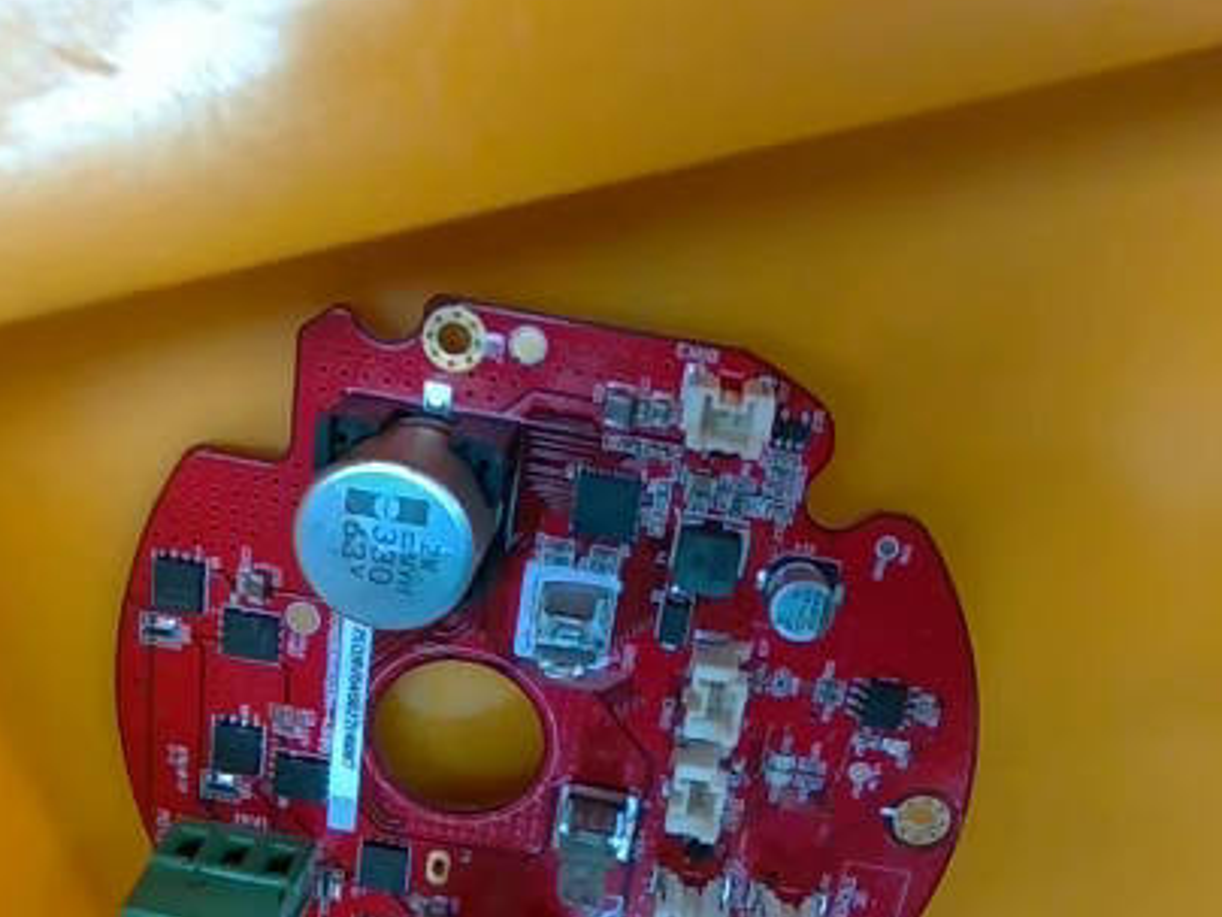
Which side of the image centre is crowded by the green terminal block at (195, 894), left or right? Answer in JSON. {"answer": "left"}
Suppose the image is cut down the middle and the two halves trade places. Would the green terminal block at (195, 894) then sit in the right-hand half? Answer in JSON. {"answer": "yes"}
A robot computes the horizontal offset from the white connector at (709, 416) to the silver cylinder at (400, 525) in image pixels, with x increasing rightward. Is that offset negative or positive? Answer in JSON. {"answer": "negative"}
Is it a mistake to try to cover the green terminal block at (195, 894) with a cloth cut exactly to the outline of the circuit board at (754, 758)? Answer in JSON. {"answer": "no"}
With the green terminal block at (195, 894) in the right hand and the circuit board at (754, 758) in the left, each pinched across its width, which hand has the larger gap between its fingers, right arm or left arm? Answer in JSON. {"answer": "left arm"}
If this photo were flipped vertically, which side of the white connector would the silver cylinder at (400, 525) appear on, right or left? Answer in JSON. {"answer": "left"}
